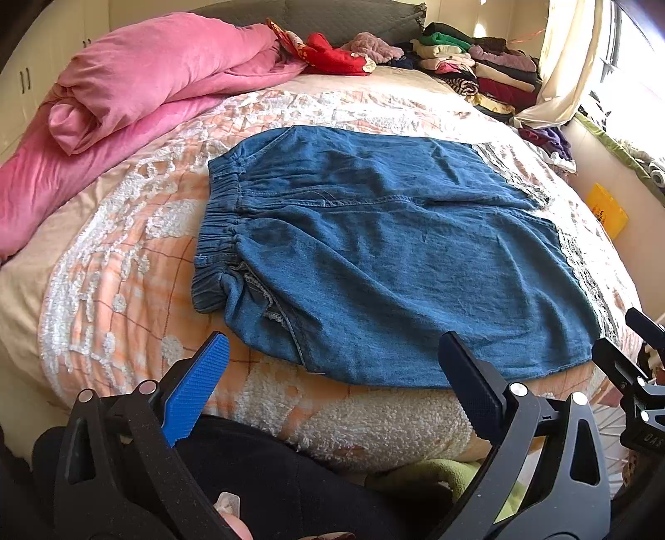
What's the depth to the spot at pixel (x=213, y=131)?
0.374 metres
The peach checked bedspread at (x=125, y=266) — depth?
0.203 metres
The spot at pixel (x=423, y=383) nearer to the lens than the spot at pixel (x=128, y=233)?
Yes
Compute the norm of the vector from the spot at pixel (x=359, y=314) to the spot at pixel (x=213, y=131).
0.403 metres
Depth reading at the spot at pixel (x=168, y=146)?
0.350 metres
Which of the spot at pixel (x=185, y=381) or the spot at pixel (x=359, y=314) is the shorter distance from the camera?
The spot at pixel (x=185, y=381)
is the spot at pixel (x=261, y=331) further away than 0.35 metres from cam
No
